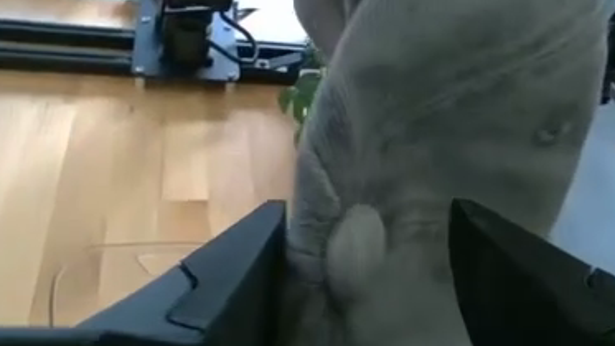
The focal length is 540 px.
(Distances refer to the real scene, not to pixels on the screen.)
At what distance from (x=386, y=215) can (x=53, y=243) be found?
0.445 meters

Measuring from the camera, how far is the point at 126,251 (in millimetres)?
484

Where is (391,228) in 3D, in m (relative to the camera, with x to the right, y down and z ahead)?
(0.016, 0.010, 0.101)

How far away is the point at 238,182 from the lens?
565 millimetres

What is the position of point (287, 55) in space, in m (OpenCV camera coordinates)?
(-0.026, -0.155, 0.693)

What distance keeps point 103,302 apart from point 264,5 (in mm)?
505

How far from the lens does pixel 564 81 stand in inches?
3.76

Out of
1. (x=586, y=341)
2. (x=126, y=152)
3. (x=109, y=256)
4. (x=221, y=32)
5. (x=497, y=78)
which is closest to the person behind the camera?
(x=586, y=341)

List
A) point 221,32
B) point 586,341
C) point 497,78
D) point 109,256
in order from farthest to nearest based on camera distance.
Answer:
1. point 221,32
2. point 109,256
3. point 497,78
4. point 586,341

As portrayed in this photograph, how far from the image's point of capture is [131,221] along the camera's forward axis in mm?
506

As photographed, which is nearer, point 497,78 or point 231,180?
point 497,78

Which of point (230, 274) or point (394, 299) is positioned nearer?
point (230, 274)

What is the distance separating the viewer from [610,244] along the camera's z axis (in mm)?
1814

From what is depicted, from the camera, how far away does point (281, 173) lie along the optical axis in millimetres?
586

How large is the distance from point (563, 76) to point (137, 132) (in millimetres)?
542

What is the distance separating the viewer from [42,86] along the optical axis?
602 mm

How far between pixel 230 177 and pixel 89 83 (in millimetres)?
210

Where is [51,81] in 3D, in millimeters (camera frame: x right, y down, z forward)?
(-291, -105, 609)

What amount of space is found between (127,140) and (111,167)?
1.59 inches

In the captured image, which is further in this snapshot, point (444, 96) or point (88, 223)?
point (88, 223)

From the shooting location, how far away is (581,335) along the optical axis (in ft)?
0.205

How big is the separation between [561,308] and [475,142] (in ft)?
0.133

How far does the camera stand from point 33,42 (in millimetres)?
639
